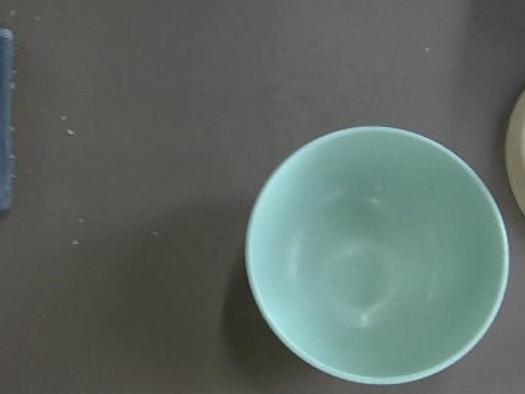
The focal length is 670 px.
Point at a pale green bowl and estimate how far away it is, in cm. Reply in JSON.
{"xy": [377, 246], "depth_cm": 38.8}
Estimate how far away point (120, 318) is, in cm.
38.0
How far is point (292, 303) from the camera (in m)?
0.365
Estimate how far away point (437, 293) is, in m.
0.371
